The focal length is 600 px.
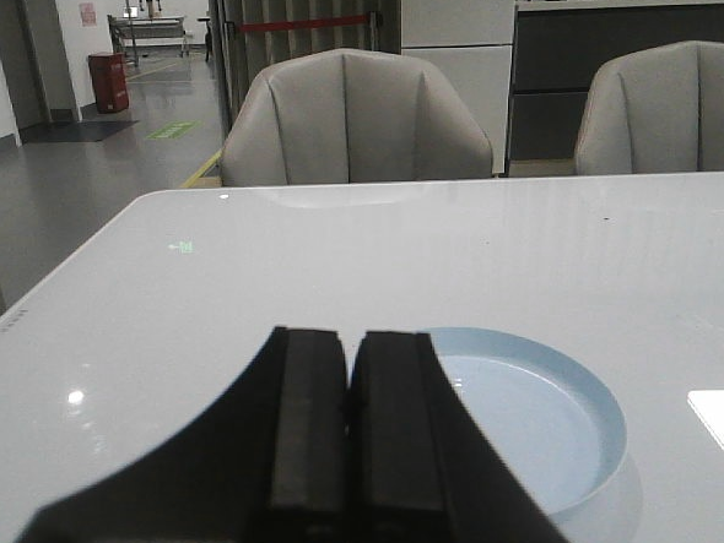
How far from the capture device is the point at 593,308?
0.527m

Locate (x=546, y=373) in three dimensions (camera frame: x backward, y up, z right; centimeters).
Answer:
(-44.1, -7.3, 13.3)

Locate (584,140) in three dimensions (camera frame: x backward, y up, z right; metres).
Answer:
(-0.975, 0.213, 0.360)

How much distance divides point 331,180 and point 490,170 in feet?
0.973

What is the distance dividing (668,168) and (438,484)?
1.107m

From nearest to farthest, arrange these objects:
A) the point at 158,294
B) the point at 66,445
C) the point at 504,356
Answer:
1. the point at 66,445
2. the point at 504,356
3. the point at 158,294

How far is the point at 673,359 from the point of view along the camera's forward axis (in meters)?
0.453

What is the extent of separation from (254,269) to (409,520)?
1.867 feet

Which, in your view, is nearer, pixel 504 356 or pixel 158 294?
pixel 504 356

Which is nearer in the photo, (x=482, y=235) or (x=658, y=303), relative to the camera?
(x=658, y=303)

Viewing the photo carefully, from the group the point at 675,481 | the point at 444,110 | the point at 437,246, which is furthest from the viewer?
the point at 444,110

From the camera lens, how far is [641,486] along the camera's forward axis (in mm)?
344

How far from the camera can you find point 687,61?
3.391 ft

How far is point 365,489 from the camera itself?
75 mm

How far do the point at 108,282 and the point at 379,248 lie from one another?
0.932 ft

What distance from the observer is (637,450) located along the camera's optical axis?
1.215ft

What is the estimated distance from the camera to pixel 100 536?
0.062 m

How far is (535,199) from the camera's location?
2.613 ft

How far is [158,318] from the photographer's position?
53.9 cm

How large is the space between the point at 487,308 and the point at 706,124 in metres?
0.749

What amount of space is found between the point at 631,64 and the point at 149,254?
2.805ft

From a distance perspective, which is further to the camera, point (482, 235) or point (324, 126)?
point (324, 126)

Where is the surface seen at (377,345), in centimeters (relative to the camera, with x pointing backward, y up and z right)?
(-10.9, -1.3, 0.3)
